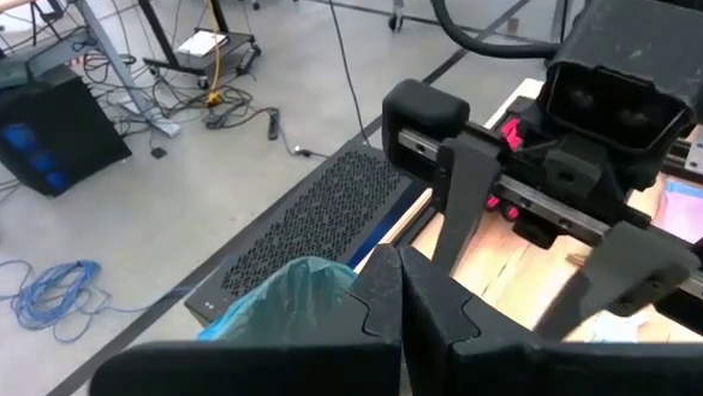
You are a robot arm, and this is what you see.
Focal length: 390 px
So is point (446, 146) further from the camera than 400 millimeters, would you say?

no

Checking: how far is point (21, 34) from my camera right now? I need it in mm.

I'd estimate 2119 millimeters.

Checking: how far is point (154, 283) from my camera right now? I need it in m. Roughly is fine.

Its depth is about 1.56 meters.

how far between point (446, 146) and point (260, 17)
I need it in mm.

Estimated: 3642 millimeters.

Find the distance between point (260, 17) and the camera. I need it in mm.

Roughly 3379 millimeters from the viewpoint.

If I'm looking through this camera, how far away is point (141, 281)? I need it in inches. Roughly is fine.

I'd estimate 62 inches.

